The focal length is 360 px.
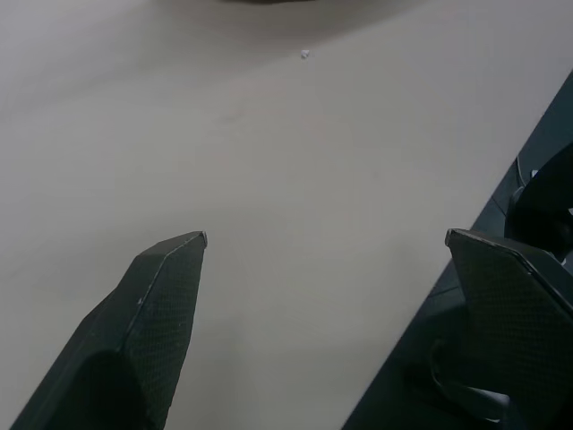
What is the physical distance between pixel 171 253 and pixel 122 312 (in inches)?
0.71

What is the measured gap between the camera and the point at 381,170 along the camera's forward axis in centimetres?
14.4

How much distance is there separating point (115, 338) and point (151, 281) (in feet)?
0.041

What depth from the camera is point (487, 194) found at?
0.450 feet

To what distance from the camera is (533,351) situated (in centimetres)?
6.6

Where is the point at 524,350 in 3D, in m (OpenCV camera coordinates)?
(0.047, 0.027, 0.068)

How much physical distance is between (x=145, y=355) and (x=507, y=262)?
2.90 inches

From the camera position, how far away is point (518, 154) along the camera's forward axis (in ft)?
0.477

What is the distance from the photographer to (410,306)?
0.389 ft

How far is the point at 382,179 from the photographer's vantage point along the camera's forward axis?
0.466 ft

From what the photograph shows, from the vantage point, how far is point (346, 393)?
0.358 feet

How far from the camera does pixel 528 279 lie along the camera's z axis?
6.7 centimetres

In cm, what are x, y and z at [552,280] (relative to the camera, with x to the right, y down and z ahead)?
(4.9, 1.2, 6.4)

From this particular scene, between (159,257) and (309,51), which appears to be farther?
(309,51)

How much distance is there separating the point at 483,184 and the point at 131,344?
137 mm

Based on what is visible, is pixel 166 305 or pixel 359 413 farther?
pixel 359 413

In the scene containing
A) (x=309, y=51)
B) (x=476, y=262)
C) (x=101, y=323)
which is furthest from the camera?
(x=309, y=51)

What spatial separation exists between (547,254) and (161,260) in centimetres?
7.9

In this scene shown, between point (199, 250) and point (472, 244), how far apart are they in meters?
0.072

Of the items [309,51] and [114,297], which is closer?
[114,297]

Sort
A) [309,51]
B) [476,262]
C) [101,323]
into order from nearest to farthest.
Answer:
[101,323], [476,262], [309,51]

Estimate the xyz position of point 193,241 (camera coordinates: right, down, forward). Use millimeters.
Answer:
(-24, 7, 93)

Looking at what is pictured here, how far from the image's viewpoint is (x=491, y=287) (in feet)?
0.258
